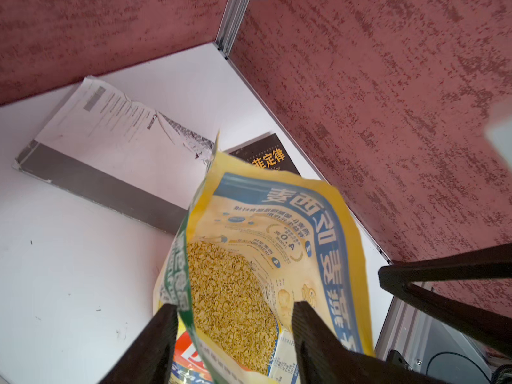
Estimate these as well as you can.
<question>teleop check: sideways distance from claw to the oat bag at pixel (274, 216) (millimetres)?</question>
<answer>right 33 millimetres</answer>
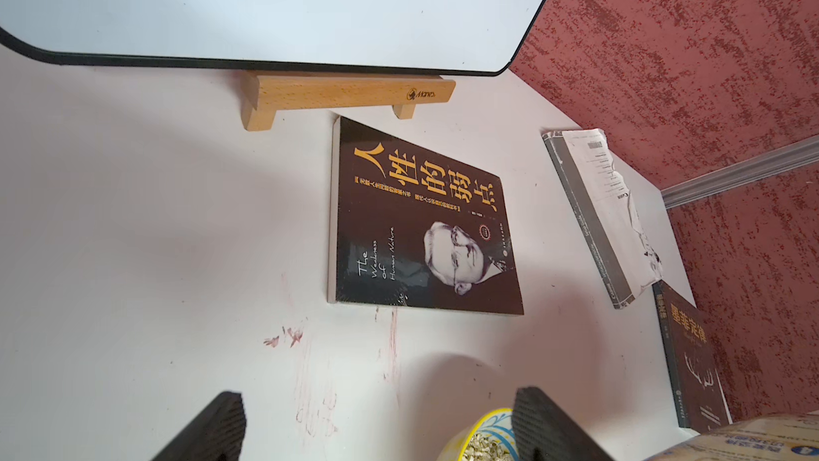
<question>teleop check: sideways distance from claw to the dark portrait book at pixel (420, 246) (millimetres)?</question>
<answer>right 36 millimetres</answer>
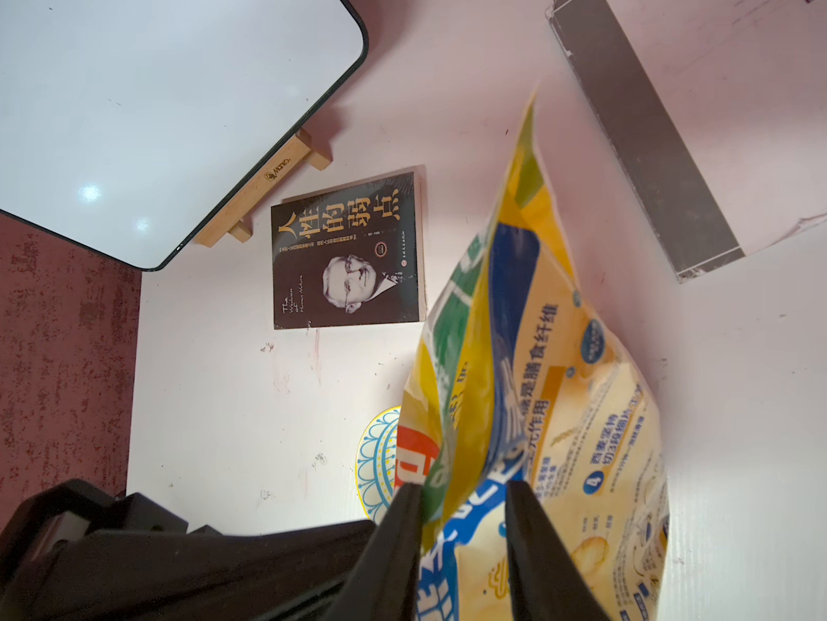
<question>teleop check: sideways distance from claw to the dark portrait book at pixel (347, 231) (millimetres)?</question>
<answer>left 130 millimetres</answer>
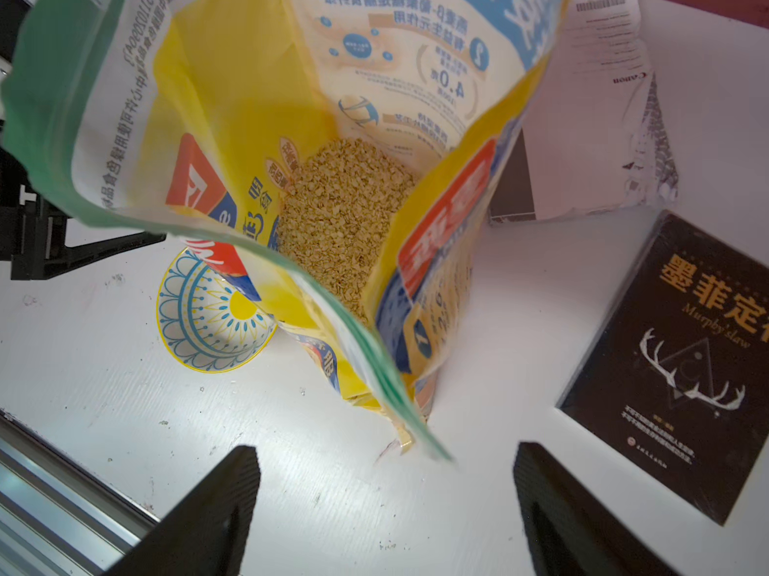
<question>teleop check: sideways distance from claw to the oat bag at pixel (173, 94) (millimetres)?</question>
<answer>left 89 millimetres</answer>
